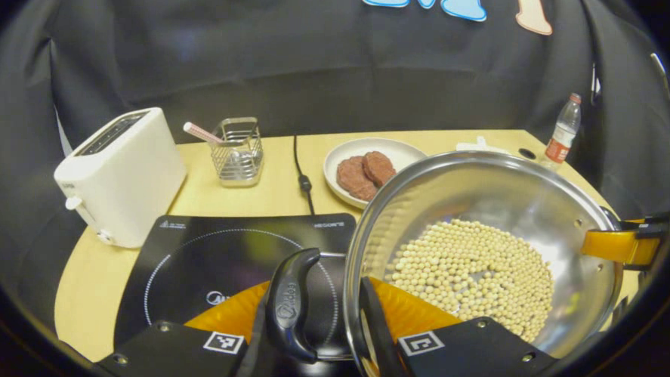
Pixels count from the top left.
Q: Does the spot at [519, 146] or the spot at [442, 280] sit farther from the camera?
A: spot at [519, 146]
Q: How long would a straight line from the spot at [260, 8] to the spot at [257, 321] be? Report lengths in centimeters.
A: 61.2
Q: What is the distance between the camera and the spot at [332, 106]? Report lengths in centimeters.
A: 59.3
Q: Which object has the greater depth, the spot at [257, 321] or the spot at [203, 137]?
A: spot at [203, 137]
